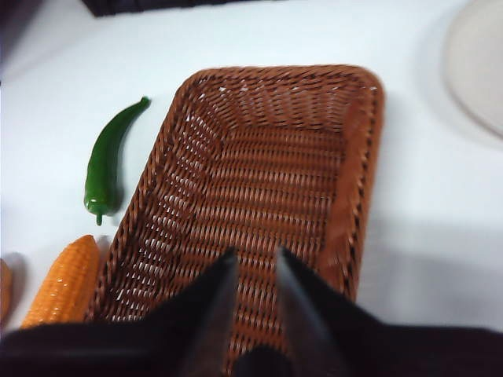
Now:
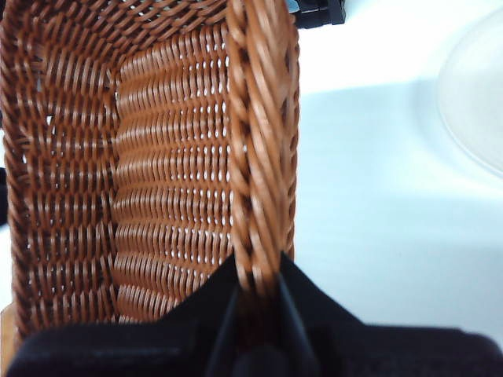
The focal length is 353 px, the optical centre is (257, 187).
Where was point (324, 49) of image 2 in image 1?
[319, 15]
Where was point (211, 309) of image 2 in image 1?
on the gripper
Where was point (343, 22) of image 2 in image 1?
out of view
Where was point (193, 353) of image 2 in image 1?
on the gripper
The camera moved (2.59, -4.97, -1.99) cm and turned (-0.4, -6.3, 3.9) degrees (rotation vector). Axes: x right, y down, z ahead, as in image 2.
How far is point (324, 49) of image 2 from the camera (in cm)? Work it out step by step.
In image 1: (319, 15)
Lens distortion: small
Without the rotation = (319, 15) rotated by (0.4, 6.3, -3.9) degrees = (348, 2)
Parallax in y = 2 - 49 = -47 px
Pixels from centre = 2 - 187 = -185 px
Depth = (focal length * move down - pixels from centre * move ahead) / parallax = (353 * (-4.97) - (-185) * (-1.99)) / (-47) = (-1754.41 - 368.15) / (-47) = -2122.56 / (-47) = 45.2 cm
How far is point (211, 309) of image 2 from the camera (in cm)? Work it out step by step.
In image 1: it moves with the camera, so can't triangulate
Depth by eye ~ 8.6 cm
